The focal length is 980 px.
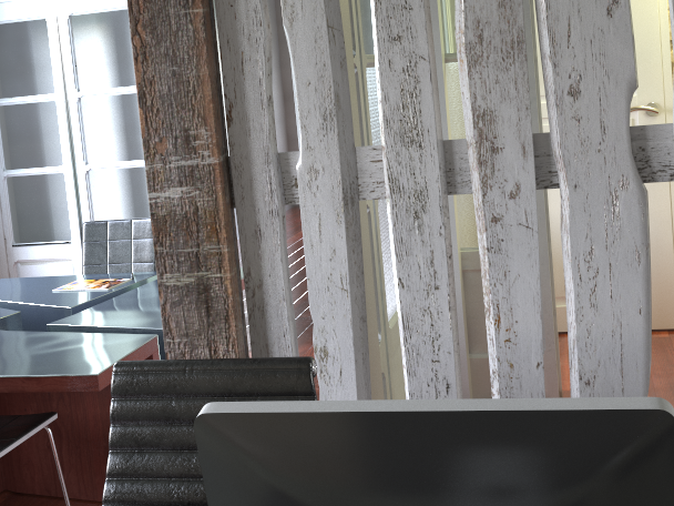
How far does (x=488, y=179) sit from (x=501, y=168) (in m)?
0.04

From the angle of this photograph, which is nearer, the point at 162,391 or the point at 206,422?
the point at 206,422

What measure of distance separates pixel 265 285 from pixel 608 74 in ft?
2.87

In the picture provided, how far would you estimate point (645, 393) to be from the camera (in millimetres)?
2084

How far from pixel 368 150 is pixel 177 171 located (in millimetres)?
430

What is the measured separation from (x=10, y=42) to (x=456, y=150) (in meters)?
4.79

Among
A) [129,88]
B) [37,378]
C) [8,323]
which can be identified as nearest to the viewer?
[37,378]

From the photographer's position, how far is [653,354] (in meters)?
5.10

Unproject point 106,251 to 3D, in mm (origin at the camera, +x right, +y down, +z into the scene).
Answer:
(-1213, -11, 5200)

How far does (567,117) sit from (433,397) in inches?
26.6

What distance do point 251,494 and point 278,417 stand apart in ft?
0.30

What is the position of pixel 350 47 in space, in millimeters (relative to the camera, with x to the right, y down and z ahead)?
(36, -534, 2514)

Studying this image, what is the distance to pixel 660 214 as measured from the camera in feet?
17.6

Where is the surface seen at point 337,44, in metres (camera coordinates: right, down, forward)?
(0.00, -0.45, 2.10)

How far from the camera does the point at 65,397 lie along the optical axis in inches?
153

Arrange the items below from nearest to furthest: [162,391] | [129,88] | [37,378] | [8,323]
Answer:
[162,391]
[37,378]
[8,323]
[129,88]

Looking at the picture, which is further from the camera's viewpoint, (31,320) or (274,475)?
(31,320)

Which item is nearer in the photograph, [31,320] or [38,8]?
[31,320]

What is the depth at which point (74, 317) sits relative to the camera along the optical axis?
414 cm

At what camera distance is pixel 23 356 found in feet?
11.8

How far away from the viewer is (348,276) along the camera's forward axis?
219 centimetres

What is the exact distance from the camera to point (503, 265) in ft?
6.89

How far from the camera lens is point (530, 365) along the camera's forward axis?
83.8 inches
